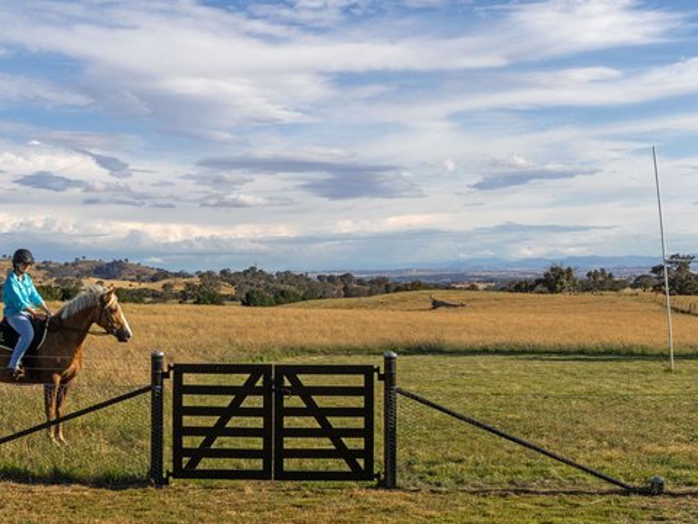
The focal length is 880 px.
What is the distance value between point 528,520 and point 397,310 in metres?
63.9

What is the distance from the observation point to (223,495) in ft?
33.3

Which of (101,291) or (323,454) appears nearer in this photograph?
(323,454)

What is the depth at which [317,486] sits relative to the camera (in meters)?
10.7

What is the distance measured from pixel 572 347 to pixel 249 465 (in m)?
27.5

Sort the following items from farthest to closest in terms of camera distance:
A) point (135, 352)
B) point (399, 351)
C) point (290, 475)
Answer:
point (399, 351) > point (135, 352) > point (290, 475)

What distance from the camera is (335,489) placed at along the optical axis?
10.5 meters

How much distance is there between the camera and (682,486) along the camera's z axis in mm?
10842

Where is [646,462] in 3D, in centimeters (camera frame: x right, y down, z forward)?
(420, 283, 1257)

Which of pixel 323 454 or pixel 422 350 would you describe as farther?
pixel 422 350

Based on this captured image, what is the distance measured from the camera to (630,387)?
75.9ft

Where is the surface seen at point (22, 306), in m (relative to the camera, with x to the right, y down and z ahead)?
(-4.84, 0.66, 12.98)

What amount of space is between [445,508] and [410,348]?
27.7 metres

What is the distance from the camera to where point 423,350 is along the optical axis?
37280 mm

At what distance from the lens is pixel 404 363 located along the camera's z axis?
3086 cm

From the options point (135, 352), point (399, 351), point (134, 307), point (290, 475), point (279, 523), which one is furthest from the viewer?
point (134, 307)

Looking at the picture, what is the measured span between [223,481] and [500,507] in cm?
342

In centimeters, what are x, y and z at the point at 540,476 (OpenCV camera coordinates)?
(248, 279, 1153)

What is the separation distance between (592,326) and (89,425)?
1510 inches

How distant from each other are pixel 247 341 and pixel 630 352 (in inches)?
617

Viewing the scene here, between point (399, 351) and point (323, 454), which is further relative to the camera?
point (399, 351)

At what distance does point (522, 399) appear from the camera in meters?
19.8

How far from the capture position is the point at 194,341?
3596cm
